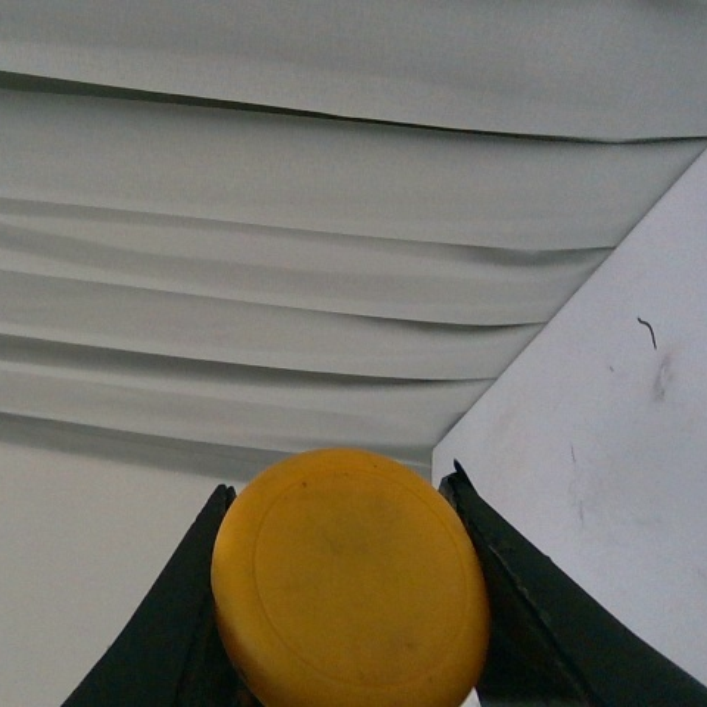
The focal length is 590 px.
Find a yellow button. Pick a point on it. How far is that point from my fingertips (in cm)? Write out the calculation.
Where the fingertips would meet: at (313, 492), depth ≈ 10.0 cm
Yellow button: at (346, 578), depth ≈ 7.2 cm
Forward = object depth − fingertip depth = 7.2 − 10.0 = -2.8 cm
Right of the fingertips ≈ 0.2 cm
Down from the fingertips ≈ 0.4 cm
Distance = √(forward² + right² + down²) = √((-2.8)² + 0.2² + 0.4²) = 2.8 cm
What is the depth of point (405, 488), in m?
0.08
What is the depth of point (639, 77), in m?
0.32
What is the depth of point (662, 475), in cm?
38.2
